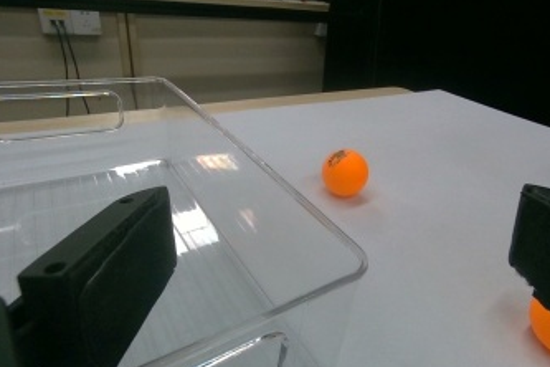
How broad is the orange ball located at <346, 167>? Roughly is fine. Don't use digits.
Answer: four centimetres
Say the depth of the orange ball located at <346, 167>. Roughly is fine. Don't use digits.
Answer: twenty-nine centimetres
